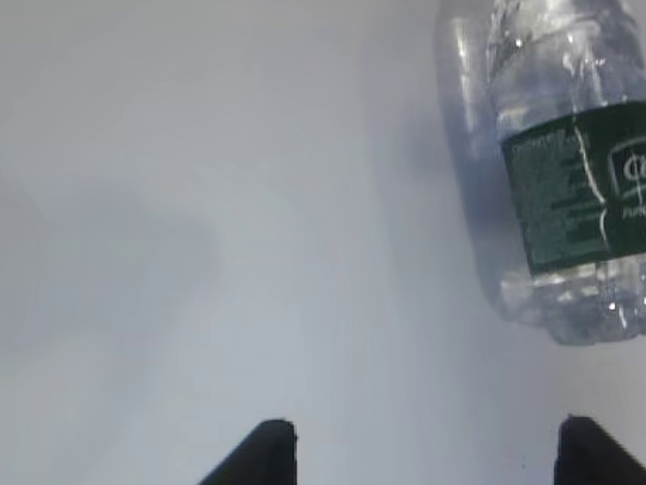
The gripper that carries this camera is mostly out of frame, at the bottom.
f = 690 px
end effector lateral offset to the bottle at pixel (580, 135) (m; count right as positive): 0.055
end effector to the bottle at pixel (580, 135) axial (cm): 14.3
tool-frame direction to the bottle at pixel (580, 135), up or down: up
